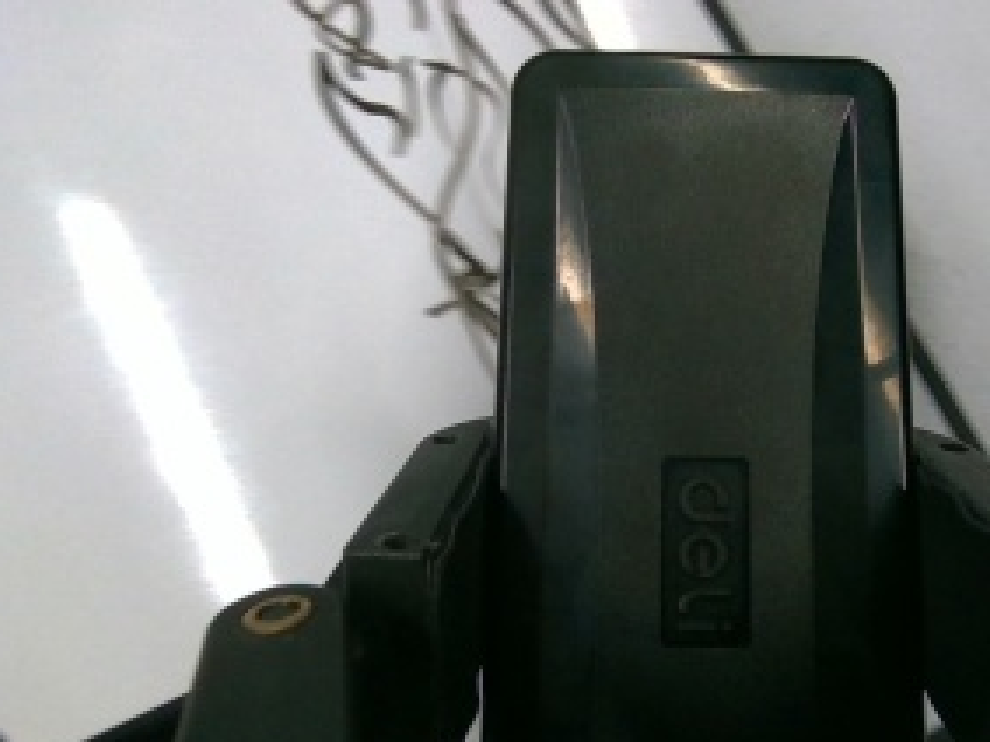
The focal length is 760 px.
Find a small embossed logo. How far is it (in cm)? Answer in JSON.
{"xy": [708, 565], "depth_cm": 7.4}
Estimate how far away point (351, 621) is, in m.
0.061
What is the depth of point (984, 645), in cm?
6.5
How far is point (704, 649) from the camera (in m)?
0.073
